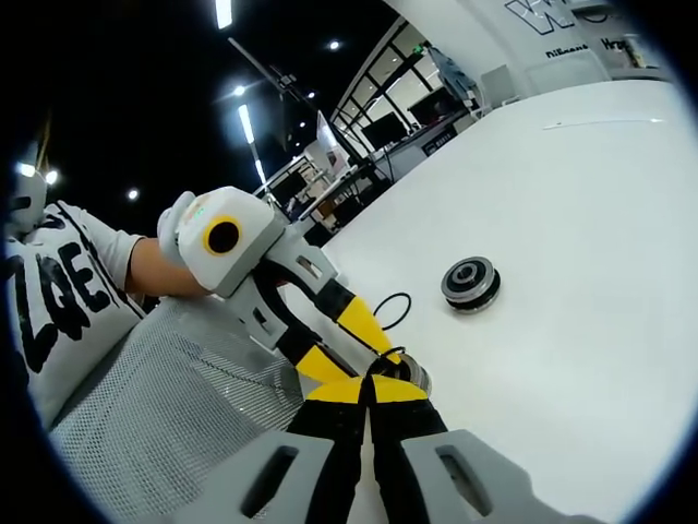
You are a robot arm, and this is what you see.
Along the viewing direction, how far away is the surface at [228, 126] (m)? 2.52 m.
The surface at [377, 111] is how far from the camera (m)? 3.66 m.
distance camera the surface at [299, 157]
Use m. 4.38 m.
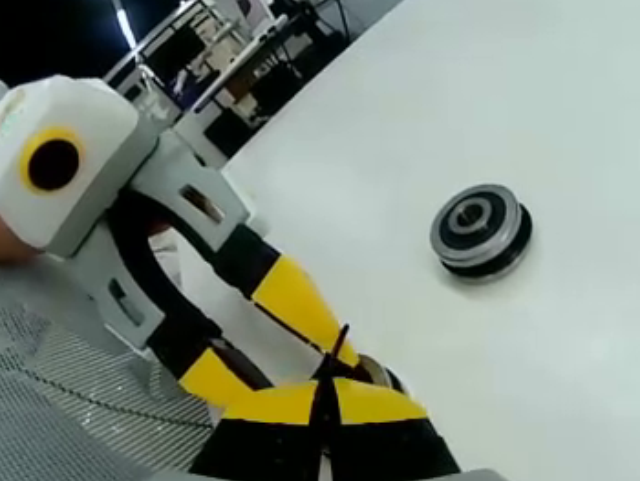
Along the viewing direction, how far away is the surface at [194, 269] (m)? 0.39 m.
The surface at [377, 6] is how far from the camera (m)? 1.91 m.
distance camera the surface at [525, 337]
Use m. 0.12 m.
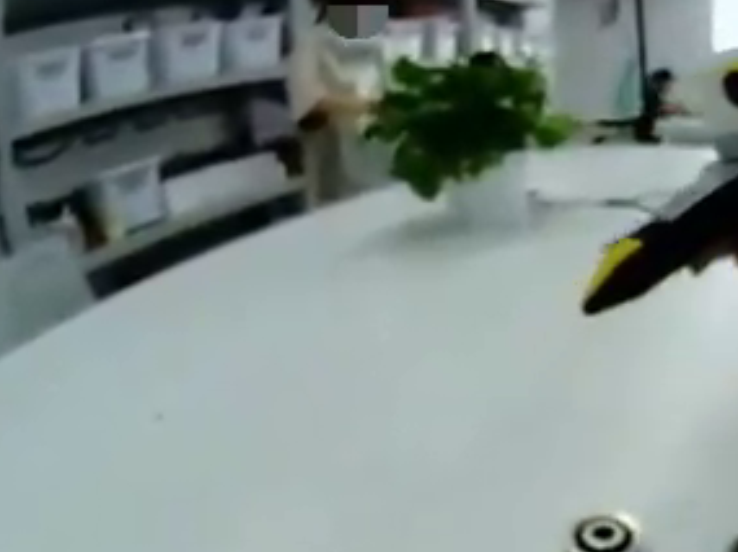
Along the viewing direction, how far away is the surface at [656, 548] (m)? 0.23 m.
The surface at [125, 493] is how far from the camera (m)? 0.39 m.
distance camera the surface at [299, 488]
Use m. 0.36 m.
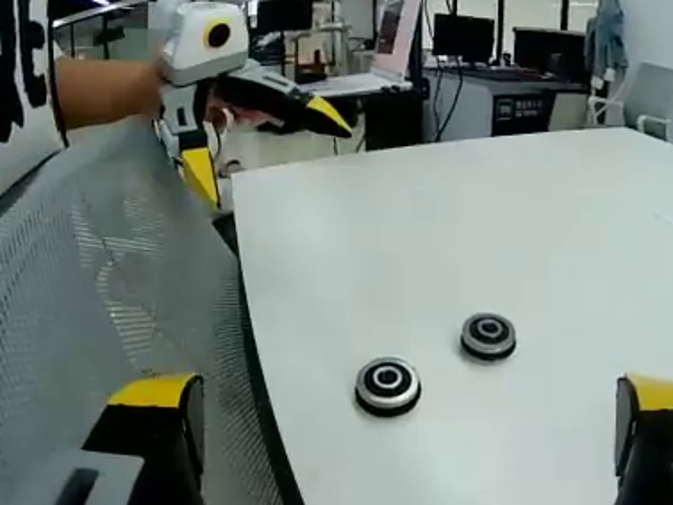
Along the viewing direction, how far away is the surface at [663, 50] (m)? 1.36 m.
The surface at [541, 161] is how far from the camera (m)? 0.65 m.
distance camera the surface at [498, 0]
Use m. 3.14 m.
